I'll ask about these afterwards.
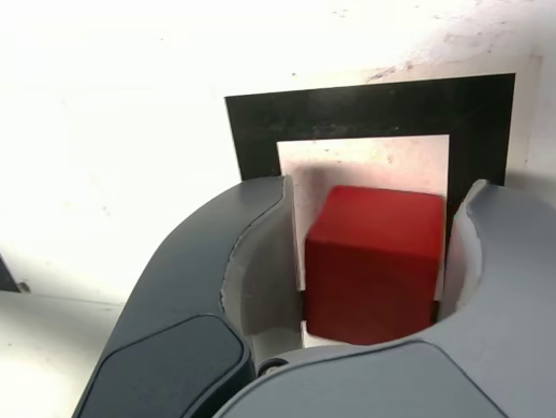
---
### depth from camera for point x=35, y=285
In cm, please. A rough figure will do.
26 centimetres

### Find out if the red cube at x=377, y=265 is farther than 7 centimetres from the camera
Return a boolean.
True

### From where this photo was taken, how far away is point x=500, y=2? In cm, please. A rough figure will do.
12 centimetres

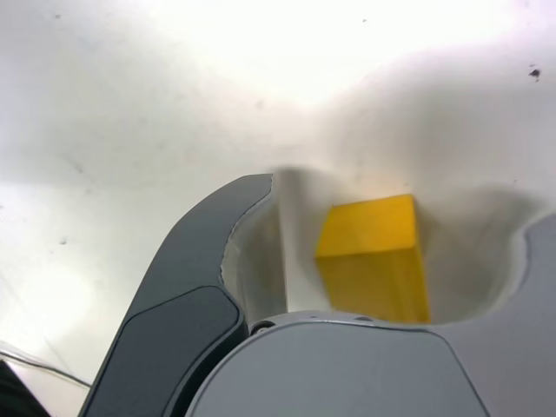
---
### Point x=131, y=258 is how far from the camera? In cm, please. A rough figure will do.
24 centimetres

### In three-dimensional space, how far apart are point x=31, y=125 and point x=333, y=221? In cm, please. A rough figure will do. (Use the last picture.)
18 centimetres

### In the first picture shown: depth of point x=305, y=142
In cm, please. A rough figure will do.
16 centimetres

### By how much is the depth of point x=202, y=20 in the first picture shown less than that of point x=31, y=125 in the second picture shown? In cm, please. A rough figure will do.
5 centimetres

